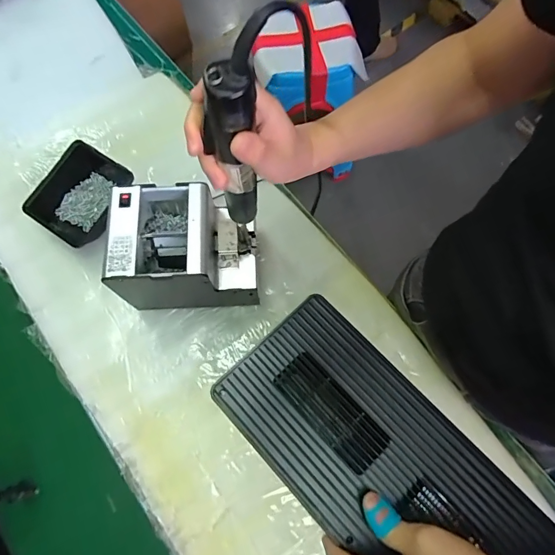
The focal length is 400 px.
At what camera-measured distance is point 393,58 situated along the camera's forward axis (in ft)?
5.84

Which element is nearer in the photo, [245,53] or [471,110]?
[245,53]

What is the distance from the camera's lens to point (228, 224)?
1.736ft

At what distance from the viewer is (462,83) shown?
0.38 metres

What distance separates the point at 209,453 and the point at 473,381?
34.0 cm

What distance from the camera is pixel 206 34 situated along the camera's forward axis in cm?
181.7

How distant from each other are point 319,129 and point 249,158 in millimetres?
129

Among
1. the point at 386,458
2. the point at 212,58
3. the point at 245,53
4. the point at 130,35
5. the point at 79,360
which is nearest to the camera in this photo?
the point at 245,53

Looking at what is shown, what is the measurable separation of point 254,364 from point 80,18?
2.802 feet

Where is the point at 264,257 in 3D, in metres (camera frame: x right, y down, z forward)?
(-0.020, -0.031, 0.628)

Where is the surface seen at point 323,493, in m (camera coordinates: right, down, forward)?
(0.039, 0.183, 0.338)

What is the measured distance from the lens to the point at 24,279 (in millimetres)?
600

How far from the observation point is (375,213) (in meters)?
0.82

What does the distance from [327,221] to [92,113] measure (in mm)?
495

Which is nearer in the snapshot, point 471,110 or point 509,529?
point 509,529

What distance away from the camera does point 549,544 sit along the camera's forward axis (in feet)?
1.09

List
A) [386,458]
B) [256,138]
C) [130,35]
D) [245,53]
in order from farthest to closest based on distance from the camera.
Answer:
1. [130,35]
2. [386,458]
3. [256,138]
4. [245,53]

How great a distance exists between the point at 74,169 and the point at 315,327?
490mm

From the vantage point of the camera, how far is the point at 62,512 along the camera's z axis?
674 millimetres

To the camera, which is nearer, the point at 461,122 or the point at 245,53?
the point at 245,53

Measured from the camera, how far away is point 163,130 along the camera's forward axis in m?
0.73

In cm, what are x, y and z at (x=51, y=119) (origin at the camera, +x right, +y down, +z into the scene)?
(-42.1, -29.4, 74.3)

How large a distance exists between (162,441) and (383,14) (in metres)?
1.89
